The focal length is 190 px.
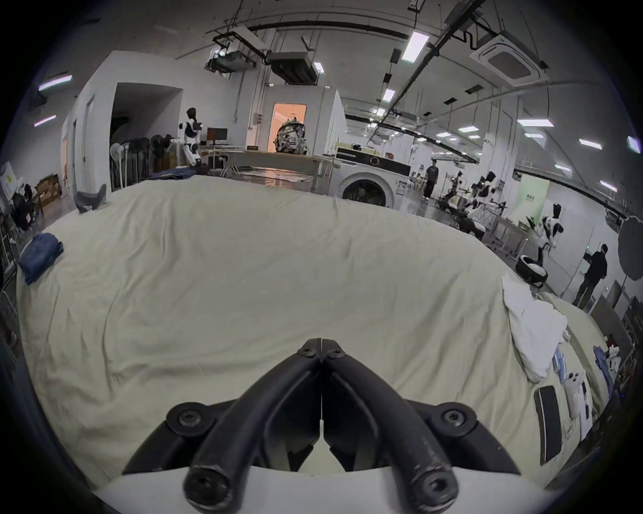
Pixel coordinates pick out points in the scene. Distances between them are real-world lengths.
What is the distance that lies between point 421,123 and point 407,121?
633 millimetres

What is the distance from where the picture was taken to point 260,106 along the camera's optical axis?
15.589 ft

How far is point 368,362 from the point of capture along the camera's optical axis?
0.204m

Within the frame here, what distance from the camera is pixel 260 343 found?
0.674ft

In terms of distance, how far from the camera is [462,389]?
164 millimetres

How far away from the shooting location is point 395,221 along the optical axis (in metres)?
0.702

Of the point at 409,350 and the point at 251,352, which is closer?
the point at 251,352

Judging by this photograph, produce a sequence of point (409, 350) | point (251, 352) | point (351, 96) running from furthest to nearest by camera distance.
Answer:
point (351, 96), point (409, 350), point (251, 352)

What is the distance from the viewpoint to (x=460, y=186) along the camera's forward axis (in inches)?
195.32

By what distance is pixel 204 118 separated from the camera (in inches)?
144.65

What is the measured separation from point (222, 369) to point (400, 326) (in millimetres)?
247

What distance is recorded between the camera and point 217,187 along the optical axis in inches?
29.36

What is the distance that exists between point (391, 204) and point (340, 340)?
4.545 feet

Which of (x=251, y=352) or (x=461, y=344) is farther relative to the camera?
(x=461, y=344)

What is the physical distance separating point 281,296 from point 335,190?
128.8 cm

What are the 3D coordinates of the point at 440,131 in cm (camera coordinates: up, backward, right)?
(515.3, -566.3, 486.3)

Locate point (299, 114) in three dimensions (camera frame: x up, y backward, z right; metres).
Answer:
(4.733, -5.128, -0.722)
